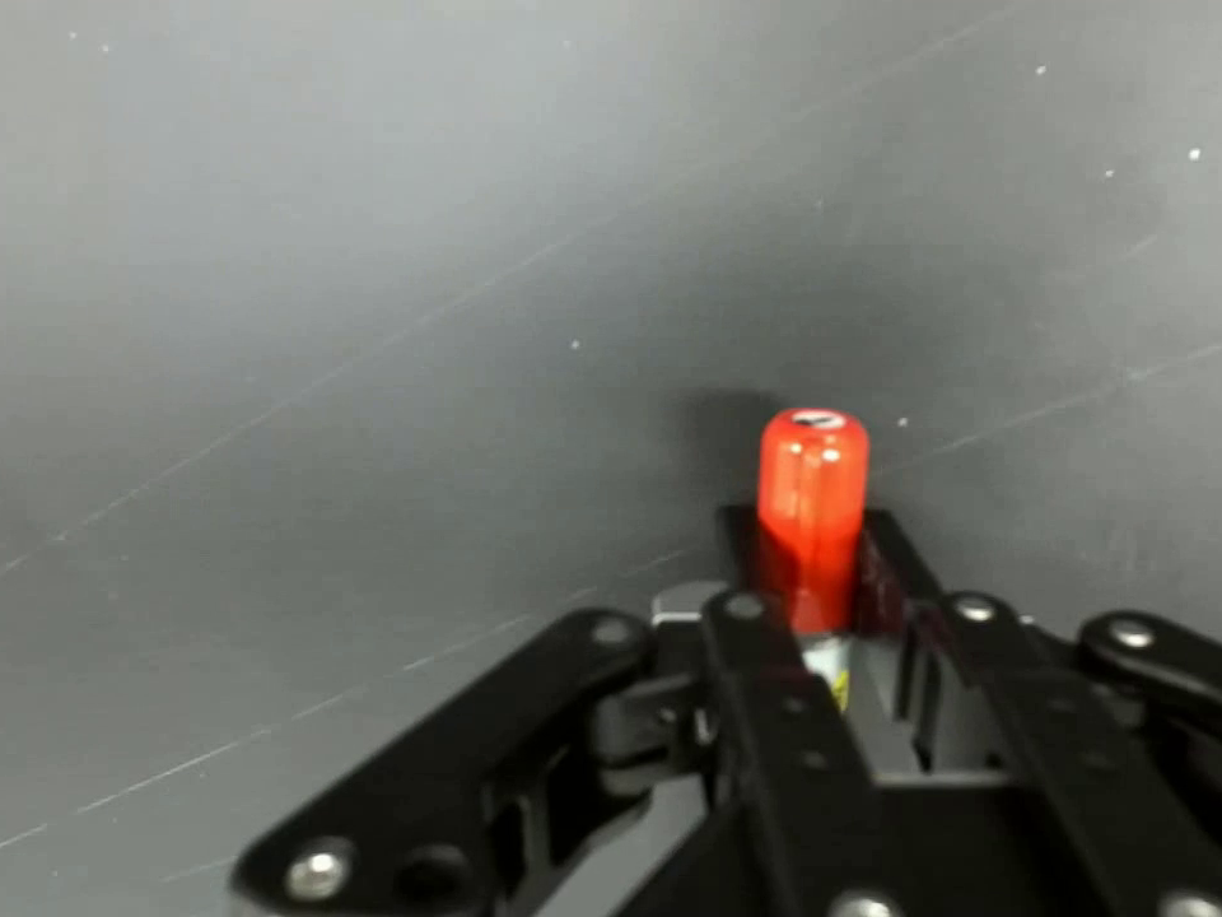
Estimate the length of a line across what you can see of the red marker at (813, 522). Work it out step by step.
Actual span ≈ 1.7 cm
Endpoints: (758, 518), (862, 526)
Span in the image = √((862 − 758)² + (526 − 518)²) = 104 px
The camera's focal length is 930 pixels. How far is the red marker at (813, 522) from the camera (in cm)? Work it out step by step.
Distance = focal length × actual span ÷ span in the image = 930 × 1.7 ÷ 104 = 15.2 cm
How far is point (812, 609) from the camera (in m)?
0.16
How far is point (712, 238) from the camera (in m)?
0.17
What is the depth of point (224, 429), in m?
0.19
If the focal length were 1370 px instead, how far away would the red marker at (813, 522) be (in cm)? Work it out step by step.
Distance = focal length × actual span ÷ span in the image = 1370 × 1.7 ÷ 104 = 22.4 cm
